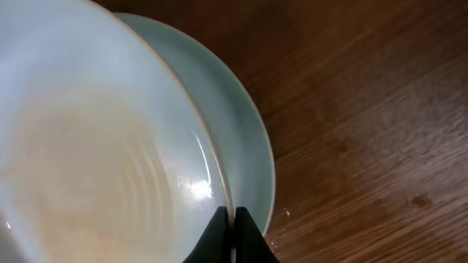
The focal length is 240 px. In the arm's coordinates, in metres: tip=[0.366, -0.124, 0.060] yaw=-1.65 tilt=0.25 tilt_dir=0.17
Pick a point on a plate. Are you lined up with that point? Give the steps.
Plate: at (252, 145)
Going straight down, the gripper lands at: (237, 167)
Gap right in the picture ≈ 0.010 m
Gap up in the picture ≈ 0.015 m
Picture right, in the arm's axes = (cos(yaw), sin(yaw)) = (cos(-1.65), sin(-1.65)) = (-0.079, -0.997)
Picture up, in the arm's axes = (-sin(yaw), cos(yaw)) = (0.997, -0.079)
Move = gap right × picture right + gap up × picture up = 0.010 × (-0.079, -0.997) + 0.015 × (0.997, -0.079) = (0.014, -0.011) m
Goal = tip + move = (0.366, -0.124) + (0.014, -0.011) = (0.380, -0.135) m
Length of the move = √(0.014² + (-0.011)²) = 0.018 m
Lined up (within 0.02 m)? 0.018 < 0.02, so yes
